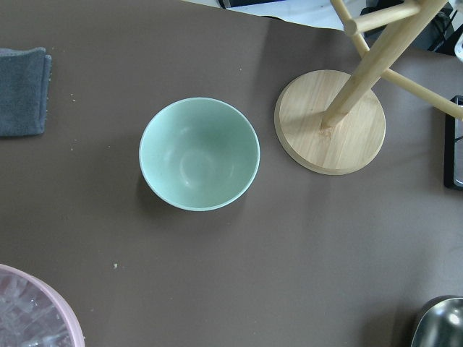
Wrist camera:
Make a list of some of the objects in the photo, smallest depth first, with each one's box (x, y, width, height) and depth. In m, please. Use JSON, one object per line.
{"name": "pink bowl", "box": [0, 264, 85, 83], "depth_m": 0.286}
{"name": "mint green bowl", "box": [139, 98, 121, 113], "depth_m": 0.423}
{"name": "wooden mug rack", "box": [274, 0, 189, 175], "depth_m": 0.430}
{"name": "gray cloth", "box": [0, 48, 51, 89], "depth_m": 0.434}

